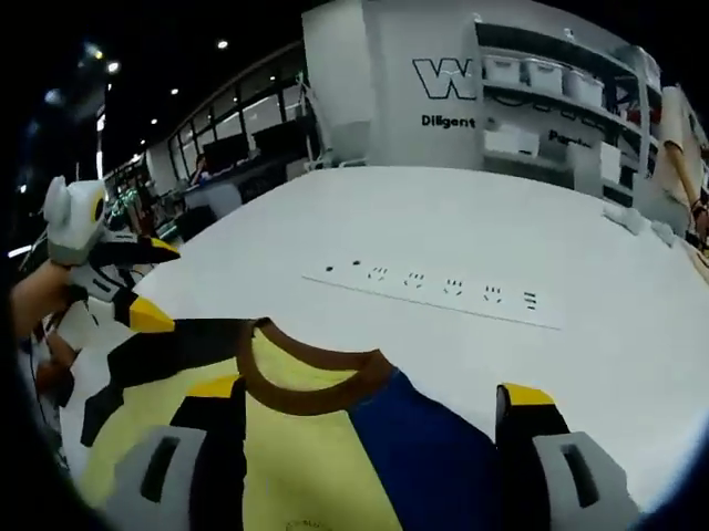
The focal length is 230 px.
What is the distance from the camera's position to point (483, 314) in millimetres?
196

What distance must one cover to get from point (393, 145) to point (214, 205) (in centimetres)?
191.2

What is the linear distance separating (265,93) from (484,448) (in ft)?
14.06

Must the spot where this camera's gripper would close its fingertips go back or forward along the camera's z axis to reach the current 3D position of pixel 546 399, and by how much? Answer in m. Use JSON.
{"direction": "back", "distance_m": 0.063}

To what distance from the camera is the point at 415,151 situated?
2.10 meters

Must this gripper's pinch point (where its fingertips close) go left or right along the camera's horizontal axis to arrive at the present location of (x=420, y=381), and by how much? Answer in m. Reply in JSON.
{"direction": "right", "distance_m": 0.027}

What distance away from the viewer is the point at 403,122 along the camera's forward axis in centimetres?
196.5

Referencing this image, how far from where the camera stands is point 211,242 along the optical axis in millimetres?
429

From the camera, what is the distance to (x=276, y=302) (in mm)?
244

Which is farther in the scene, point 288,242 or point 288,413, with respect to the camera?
point 288,242

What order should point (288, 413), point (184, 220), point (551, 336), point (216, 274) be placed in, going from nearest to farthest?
point (288, 413) < point (551, 336) < point (216, 274) < point (184, 220)

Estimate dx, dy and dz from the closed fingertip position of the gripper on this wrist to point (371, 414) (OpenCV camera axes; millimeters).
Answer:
(-9, 34, 6)

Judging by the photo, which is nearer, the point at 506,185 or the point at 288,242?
the point at 288,242

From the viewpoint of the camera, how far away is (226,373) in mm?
167

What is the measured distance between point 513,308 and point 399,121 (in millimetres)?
2401

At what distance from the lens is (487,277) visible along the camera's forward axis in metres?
0.23

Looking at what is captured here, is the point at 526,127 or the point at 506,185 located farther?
the point at 526,127

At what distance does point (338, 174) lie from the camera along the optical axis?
2.452ft

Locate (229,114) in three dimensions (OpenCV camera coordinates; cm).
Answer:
(-256.4, -302.3, 298.2)

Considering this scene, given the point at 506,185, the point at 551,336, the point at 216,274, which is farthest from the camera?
the point at 506,185

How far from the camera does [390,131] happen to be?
2.06 m

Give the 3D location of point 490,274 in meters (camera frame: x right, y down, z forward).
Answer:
(0.137, -0.002, 0.238)

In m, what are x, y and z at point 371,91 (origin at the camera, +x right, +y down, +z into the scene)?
(0.033, -1.700, 1.640)

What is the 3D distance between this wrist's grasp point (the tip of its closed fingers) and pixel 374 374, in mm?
33

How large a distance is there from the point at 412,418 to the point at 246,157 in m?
3.18

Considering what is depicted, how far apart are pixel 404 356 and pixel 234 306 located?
0.668ft

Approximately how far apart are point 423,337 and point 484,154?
1698mm
